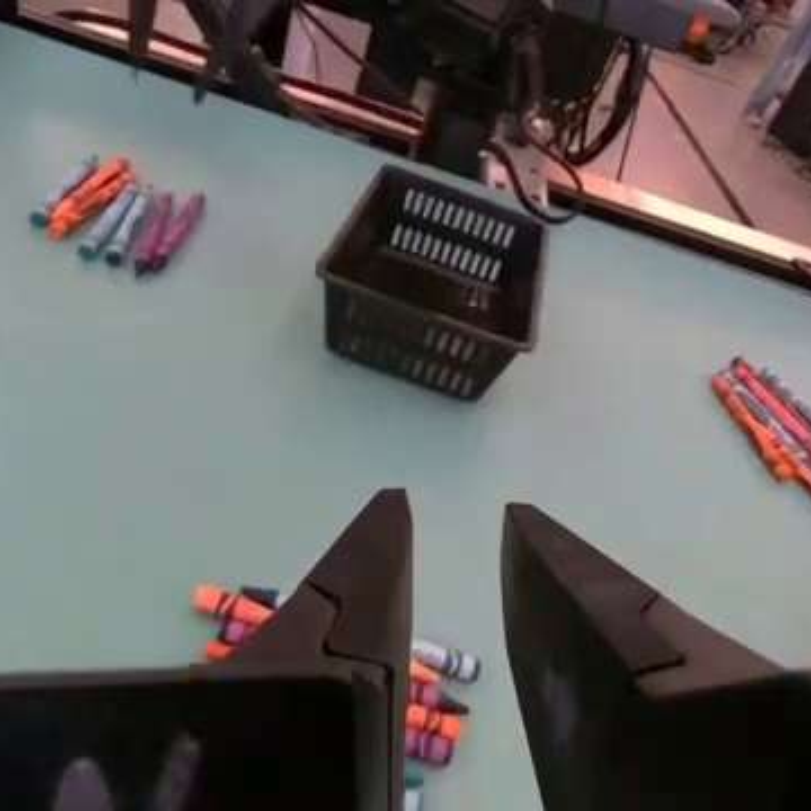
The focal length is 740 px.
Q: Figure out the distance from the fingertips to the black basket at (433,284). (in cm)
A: 37.9 centimeters
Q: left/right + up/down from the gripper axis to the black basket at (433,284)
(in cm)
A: right: 0.9 centimeters, down: 3.6 centimeters
